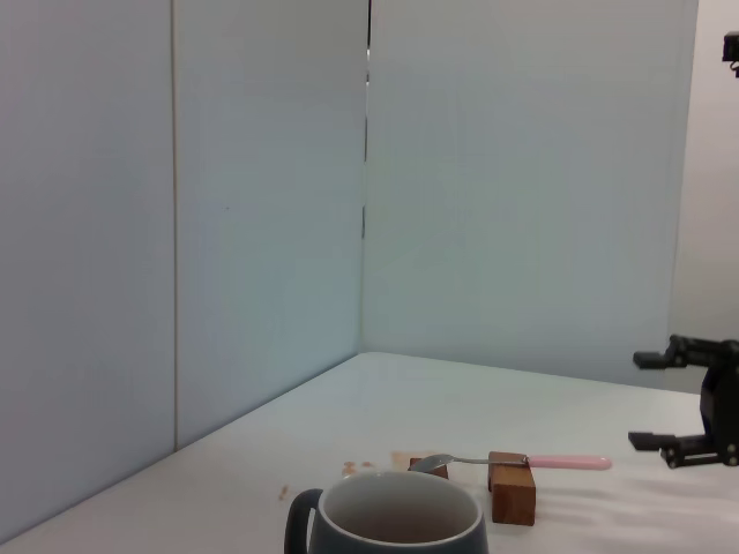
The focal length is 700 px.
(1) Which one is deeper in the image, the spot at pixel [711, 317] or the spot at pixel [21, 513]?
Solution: spot at pixel [711, 317]
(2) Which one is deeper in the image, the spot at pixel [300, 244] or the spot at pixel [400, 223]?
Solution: spot at pixel [400, 223]
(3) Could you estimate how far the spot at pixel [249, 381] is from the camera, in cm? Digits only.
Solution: 72.7
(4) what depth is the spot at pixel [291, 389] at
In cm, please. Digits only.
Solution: 81.3
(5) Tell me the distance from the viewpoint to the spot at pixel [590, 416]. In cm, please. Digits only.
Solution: 74.3
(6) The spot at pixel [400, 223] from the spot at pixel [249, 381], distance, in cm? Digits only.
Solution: 33.8
